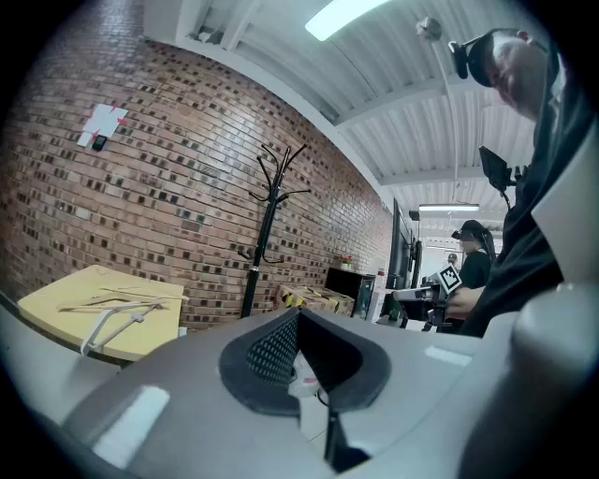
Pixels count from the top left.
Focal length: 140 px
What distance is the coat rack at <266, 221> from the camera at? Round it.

76 cm.

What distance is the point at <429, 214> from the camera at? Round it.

262 cm.

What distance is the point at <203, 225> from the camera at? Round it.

79 cm.

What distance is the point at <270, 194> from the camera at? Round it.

77 cm.

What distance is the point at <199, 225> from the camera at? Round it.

78 cm.

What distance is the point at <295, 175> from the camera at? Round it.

120 cm.

